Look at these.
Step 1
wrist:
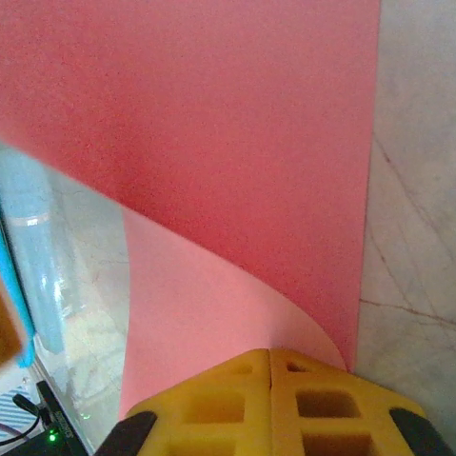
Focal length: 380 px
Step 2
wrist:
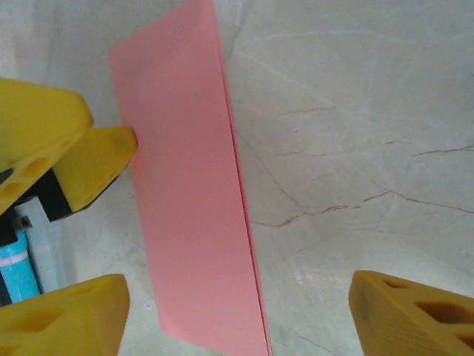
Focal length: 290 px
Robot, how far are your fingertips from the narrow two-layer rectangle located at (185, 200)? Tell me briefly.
I'd put it at 9.1 cm.
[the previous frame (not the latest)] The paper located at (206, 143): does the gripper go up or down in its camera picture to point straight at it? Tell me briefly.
Shift up, then it points at the paper located at (206, 143).
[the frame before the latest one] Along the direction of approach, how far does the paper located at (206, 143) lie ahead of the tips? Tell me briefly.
Close to 1.1 cm.
